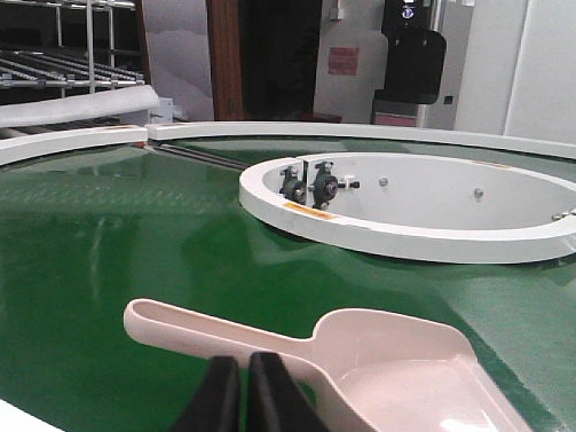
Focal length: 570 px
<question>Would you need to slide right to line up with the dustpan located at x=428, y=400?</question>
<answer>Yes</answer>
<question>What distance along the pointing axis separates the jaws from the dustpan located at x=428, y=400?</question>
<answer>25.2 centimetres</answer>
